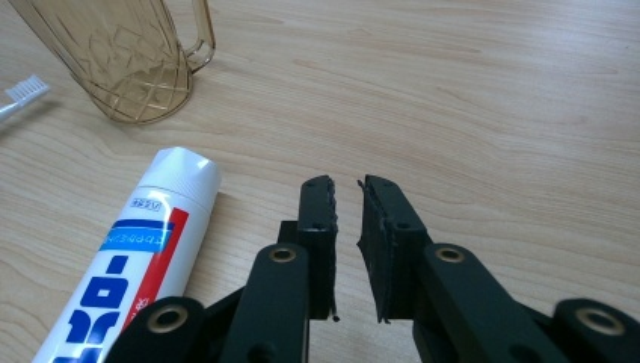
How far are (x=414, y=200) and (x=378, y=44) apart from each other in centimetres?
15.8

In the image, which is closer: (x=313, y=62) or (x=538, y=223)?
(x=538, y=223)

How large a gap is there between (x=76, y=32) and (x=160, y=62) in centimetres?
4.7

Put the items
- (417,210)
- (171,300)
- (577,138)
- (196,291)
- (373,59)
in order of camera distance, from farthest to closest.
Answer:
1. (373,59)
2. (577,138)
3. (417,210)
4. (196,291)
5. (171,300)

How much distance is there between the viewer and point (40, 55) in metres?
0.297

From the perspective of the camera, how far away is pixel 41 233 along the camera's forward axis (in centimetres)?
18.6

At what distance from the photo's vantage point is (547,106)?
226 mm

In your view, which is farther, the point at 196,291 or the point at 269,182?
the point at 269,182

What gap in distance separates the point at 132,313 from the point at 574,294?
0.196 meters

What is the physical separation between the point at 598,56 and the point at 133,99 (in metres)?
0.350

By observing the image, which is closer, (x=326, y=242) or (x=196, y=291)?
(x=326, y=242)

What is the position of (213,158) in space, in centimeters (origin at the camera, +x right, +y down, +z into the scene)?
(-6.9, -1.5, 21.4)

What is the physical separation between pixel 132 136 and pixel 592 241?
285 millimetres

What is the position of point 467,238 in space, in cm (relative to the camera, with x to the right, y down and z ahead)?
(7.8, 3.0, 17.2)

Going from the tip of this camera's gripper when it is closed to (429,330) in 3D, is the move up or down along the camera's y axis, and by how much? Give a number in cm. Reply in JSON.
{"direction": "down", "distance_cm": 2.5}

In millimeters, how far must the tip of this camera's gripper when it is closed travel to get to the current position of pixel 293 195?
84

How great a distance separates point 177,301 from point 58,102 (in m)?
0.278

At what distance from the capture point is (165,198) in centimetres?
15.1

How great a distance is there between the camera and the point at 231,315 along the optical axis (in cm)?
6.5

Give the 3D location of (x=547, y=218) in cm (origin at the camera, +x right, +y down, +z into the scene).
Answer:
(12.3, 2.0, 17.6)

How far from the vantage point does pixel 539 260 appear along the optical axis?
163 mm

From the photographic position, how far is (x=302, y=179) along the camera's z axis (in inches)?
7.86

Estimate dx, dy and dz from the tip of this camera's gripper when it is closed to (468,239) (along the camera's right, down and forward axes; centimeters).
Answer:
(6.9, 2.4, 5.9)

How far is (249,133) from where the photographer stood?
22.5 cm

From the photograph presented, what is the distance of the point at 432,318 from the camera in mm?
67

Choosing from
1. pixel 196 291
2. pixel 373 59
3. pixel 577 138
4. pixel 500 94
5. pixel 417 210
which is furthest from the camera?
pixel 373 59

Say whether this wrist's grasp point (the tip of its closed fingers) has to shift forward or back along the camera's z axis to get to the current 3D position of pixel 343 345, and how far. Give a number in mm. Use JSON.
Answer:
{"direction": "forward", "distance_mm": 33}
